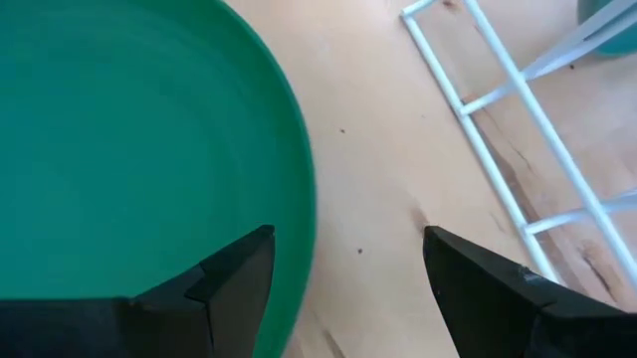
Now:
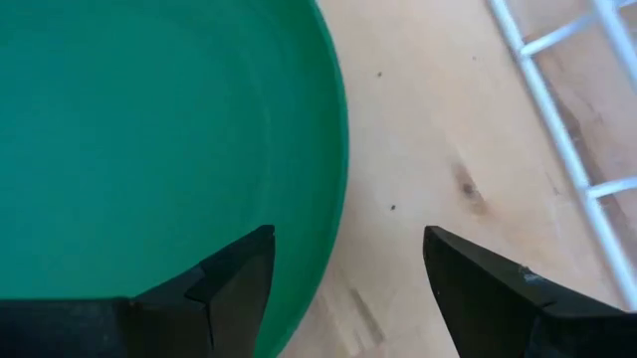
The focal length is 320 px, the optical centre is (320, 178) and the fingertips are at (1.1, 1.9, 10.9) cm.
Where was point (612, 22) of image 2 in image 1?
[526, 91]
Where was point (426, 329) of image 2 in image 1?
out of view
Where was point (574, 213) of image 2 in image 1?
[518, 249]
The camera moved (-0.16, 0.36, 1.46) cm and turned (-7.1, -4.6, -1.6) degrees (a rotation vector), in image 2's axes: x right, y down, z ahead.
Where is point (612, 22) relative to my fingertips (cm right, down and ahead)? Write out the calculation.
Match in image 1: (526, 91)
Lens distortion: small
Corrected for the turn = (526, 91) rotated by (7.1, 4.6, 1.6) degrees = (578, 47)
Parallax in x = 578 - 612 = -34 px
Pixels from centre = 578 - 320 = 258 px
Depth = (focal length * move right - pixels from centre * move ahead) / parallax = (320 * (-0.16) - 258 * 1.46) / (-34) = (-51.2 - 376.68) / (-34) = -427.88 / (-34) = 12.6 cm
Right of the camera = (x - centre x) * depth / focal length = (612 - 320) * 12.6 / 320 = 11.5 cm
Down from the camera = (y - centre y) * depth / focal length = (22 - 178) * 12.6 / 320 = -6.1 cm
Offset = (right, down, depth) - fingertips = (11.5, -6.1, 12.6) - (1.1, 1.9, 10.9) = (10.4, -8.0, 1.7) cm
If I closed now, would that point be between the fingertips? no
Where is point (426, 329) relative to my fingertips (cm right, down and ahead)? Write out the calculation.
Match in image 1: out of view, so can't triangulate
Estimated depth ≈ 14.3 cm
Right of the camera = (x - centre x) * depth / focal length = (426 - 320) * 14.3 / 320 = 4.7 cm
Down from the camera = (y - centre y) * depth / focal length = (329 - 178) * 14.3 / 320 = 6.7 cm
Offset = (right, down, depth) - fingertips = (4.7, 6.7, 14.3) - (1.1, 1.9, 10.9) = (3.6, 4.8, 3.4) cm
If I closed now, would that point be between the fingertips? no
